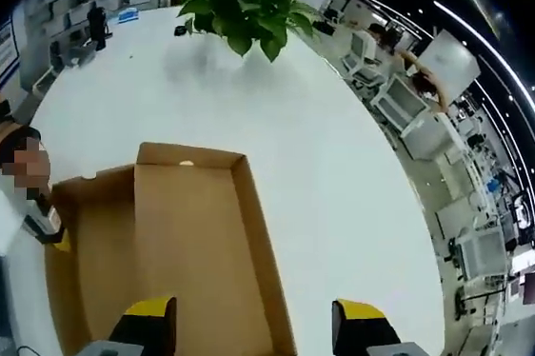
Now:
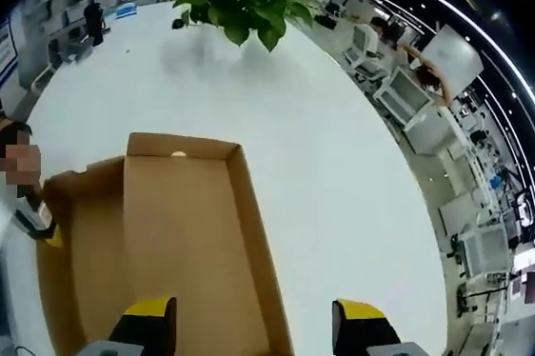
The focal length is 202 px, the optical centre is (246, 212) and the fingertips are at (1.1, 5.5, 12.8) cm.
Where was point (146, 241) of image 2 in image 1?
[157, 246]
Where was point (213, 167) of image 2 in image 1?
[219, 175]
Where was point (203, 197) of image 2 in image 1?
[210, 204]
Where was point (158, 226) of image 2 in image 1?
[168, 232]
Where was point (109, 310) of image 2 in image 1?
[113, 311]
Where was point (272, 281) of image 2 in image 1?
[276, 284]
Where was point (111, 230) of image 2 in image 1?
[118, 235]
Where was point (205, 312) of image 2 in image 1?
[211, 314]
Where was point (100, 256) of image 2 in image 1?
[106, 260]
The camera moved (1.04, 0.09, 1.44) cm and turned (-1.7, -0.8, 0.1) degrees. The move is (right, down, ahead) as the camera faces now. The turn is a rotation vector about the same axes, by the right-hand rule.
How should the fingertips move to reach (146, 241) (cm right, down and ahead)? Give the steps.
In image 1: (157, 246)
Lens distortion: too large to triangulate
Estimated depth ≈ 19.6 cm
Right of the camera ≈ -10.8 cm
Down from the camera ≈ 3.1 cm
Offset = (right, down, depth) - fingertips = (-10.8, 3.1, 19.6) - (1.1, 5.5, 12.8) = (-11.9, -2.4, 6.8) cm
Would the fingertips close on that exact spot? no
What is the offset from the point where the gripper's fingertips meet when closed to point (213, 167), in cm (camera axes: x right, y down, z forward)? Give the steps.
In image 1: (219, 175)
Lens distortion: small
Corrected for the turn = (219, 175) rotated by (1.7, 0.8, -0.1) degrees = (222, 169)
Disparity in x = 222 - 213 = 9 px, too small to triangulate
Estimated depth ≈ 28.2 cm
Right of the camera ≈ -4.7 cm
Down from the camera ≈ -6.5 cm
Offset = (right, down, depth) - fingertips = (-4.7, -6.5, 28.2) - (1.1, 5.5, 12.8) = (-5.8, -12.0, 15.4) cm
Would the fingertips close on that exact spot? no
